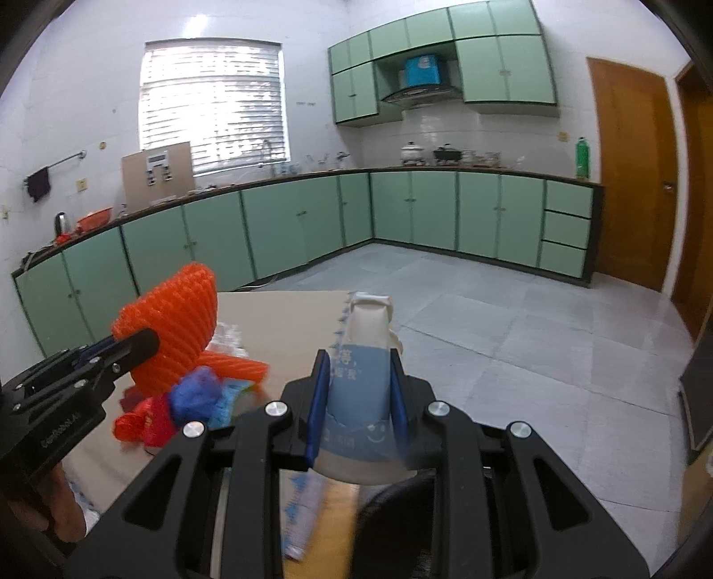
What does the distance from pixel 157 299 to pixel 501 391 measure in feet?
3.491

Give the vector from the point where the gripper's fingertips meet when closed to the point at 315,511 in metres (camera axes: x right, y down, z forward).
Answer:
(-0.040, 0.161, 0.054)

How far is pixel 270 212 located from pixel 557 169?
7.896 ft

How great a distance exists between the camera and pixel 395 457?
7.9cm

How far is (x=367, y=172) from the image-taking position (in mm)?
2491

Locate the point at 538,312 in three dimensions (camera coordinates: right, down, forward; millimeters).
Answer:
(1032, 123, 1322)

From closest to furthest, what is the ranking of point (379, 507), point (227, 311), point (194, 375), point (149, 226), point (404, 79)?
point (194, 375), point (379, 507), point (227, 311), point (149, 226), point (404, 79)

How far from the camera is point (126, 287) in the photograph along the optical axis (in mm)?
1223

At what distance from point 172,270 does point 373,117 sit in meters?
2.355

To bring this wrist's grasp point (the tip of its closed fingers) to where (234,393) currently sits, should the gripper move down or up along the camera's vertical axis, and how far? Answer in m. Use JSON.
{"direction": "down", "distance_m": 0.076}

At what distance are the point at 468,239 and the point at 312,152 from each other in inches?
70.28

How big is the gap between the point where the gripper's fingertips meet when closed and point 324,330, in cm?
34.0

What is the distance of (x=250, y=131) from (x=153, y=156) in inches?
39.60

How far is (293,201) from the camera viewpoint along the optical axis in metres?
2.001

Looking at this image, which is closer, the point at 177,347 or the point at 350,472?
the point at 350,472

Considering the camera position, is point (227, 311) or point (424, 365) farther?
point (424, 365)

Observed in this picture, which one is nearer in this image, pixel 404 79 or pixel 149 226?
pixel 149 226

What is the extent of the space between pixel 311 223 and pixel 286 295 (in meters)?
1.691

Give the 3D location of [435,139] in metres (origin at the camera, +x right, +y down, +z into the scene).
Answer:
(0.774, -1.536, 2.390)

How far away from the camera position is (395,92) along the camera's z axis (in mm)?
2014

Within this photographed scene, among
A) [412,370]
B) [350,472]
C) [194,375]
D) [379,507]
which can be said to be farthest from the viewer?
[412,370]

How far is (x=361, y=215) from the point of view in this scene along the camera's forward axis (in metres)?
2.584

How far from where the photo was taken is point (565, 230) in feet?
4.869

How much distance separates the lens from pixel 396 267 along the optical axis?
2.118 m

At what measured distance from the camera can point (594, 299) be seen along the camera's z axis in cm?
133.9

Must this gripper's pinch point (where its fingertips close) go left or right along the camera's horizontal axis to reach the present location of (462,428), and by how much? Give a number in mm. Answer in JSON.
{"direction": "right", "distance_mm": 28}

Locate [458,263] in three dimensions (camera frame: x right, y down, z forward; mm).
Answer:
(794, -218, 2087)
